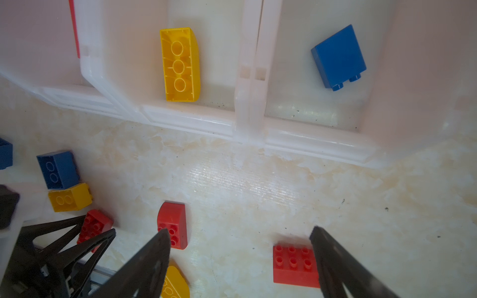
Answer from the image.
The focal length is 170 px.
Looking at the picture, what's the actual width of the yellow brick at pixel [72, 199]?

32 mm

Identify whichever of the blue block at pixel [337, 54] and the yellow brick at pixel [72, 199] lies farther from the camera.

The yellow brick

